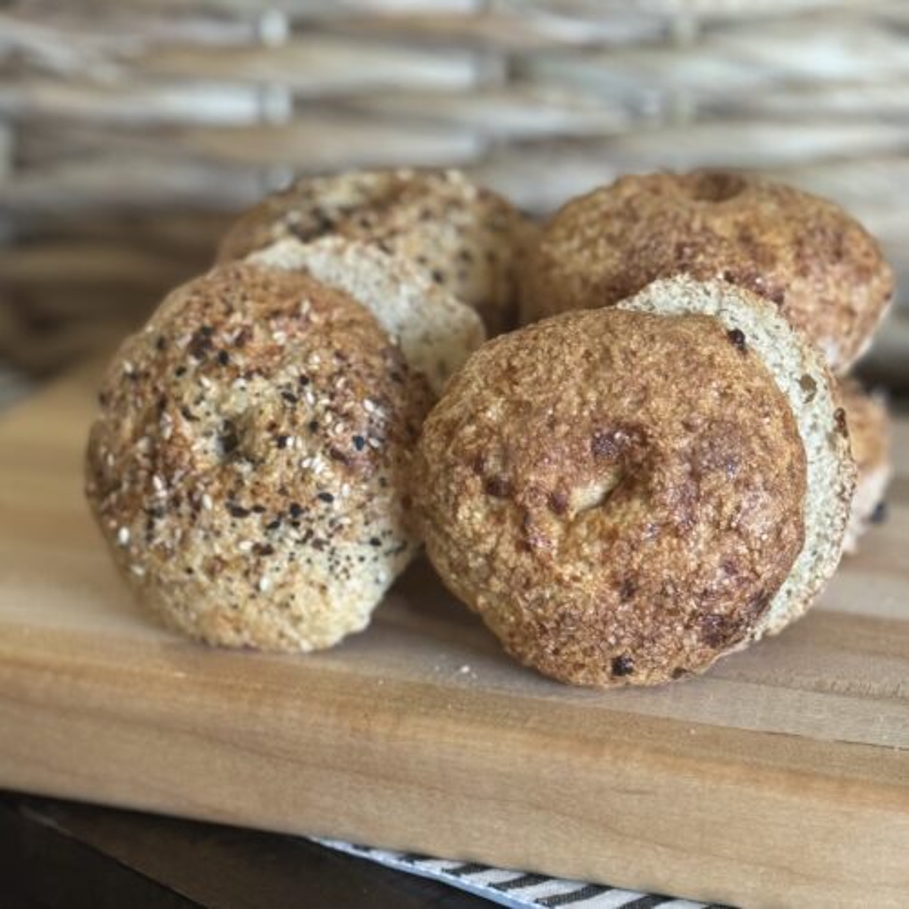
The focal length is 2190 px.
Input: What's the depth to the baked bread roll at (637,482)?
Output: 19.7 inches
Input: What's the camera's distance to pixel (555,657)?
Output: 20.2 inches
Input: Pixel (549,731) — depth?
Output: 19.8 inches
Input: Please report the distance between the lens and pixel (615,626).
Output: 19.9 inches
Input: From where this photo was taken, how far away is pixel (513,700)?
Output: 20.4 inches
